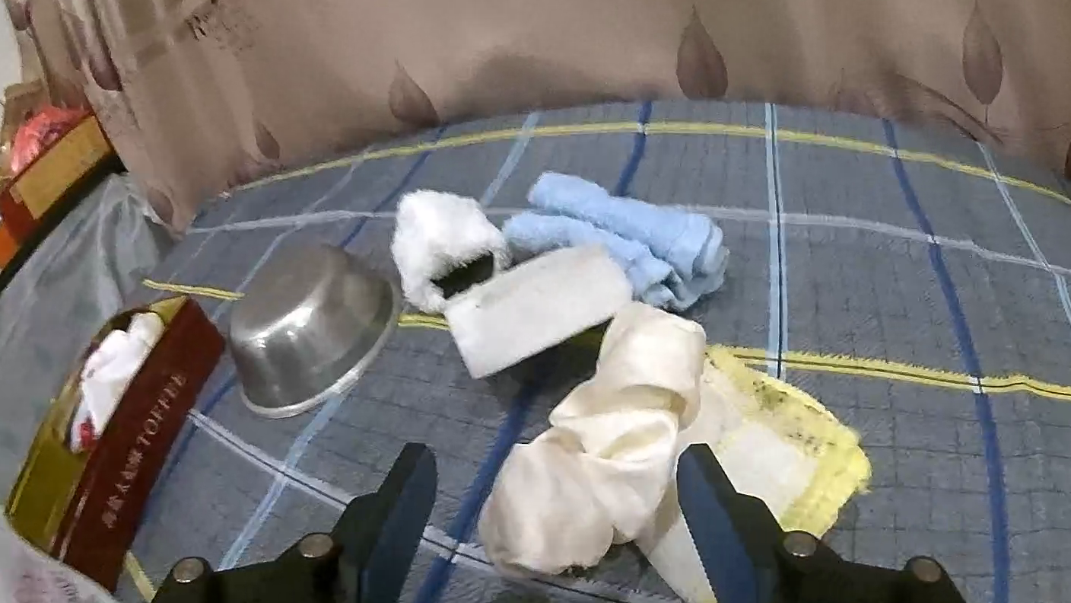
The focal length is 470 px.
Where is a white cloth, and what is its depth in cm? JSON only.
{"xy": [442, 231], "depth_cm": 24.6}
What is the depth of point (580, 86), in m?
0.381
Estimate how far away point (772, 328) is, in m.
0.199
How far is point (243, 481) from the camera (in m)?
0.197
